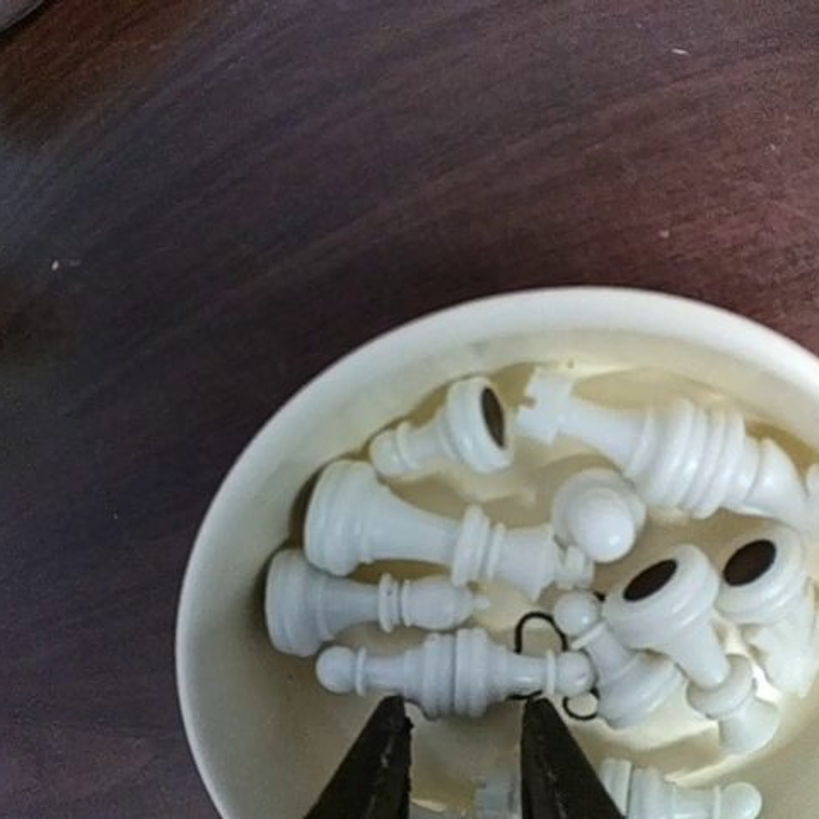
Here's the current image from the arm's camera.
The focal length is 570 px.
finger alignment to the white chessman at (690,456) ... Right by 0.032 m, then up by 0.050 m.
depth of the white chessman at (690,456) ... 0.079 m.
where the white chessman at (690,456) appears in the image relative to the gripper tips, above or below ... Above.
